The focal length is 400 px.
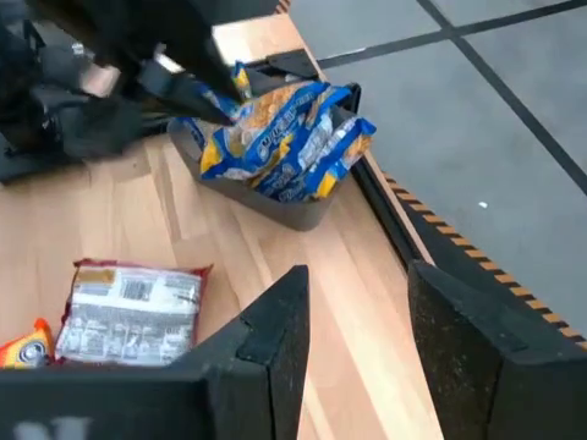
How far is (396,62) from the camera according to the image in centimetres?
179.6

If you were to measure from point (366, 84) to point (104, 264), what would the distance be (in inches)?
60.13

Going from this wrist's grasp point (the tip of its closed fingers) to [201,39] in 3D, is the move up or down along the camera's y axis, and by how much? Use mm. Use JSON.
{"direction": "up", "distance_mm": 149}

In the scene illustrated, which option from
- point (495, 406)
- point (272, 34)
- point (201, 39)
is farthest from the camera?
point (272, 34)

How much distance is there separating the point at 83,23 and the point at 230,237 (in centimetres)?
27.4

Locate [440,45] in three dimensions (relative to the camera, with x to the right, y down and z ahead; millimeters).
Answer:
(709, -838, 1868)

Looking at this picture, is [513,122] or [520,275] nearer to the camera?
[520,275]

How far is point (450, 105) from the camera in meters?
1.682

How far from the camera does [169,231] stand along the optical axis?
47.6 centimetres

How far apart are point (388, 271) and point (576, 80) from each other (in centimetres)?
196.1

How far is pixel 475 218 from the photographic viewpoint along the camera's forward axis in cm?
141.6

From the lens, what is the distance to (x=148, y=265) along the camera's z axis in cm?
45.5

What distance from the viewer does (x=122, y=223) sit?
1.576 ft

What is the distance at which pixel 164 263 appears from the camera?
0.458 metres

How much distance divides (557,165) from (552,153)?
0.204 feet

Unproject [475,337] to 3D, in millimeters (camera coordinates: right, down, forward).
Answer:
(31, 20, 66)

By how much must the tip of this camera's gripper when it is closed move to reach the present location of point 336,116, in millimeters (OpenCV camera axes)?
(28, -125, 298)

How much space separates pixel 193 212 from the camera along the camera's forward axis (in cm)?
49.0

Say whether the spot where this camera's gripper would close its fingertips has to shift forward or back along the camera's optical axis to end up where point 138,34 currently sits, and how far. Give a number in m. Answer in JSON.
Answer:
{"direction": "forward", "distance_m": 0.146}

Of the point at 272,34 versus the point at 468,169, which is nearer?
the point at 272,34

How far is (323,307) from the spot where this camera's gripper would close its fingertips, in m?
0.337

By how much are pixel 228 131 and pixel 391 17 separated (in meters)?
1.884

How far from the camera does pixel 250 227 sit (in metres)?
0.482

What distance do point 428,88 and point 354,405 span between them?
163.2 centimetres

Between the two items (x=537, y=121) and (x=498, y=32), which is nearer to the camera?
(x=537, y=121)

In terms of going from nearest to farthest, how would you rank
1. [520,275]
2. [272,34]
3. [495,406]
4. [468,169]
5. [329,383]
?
[495,406] < [329,383] < [272,34] < [520,275] < [468,169]

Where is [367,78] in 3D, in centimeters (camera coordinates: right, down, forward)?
(32.7, -62.2, 173.5)
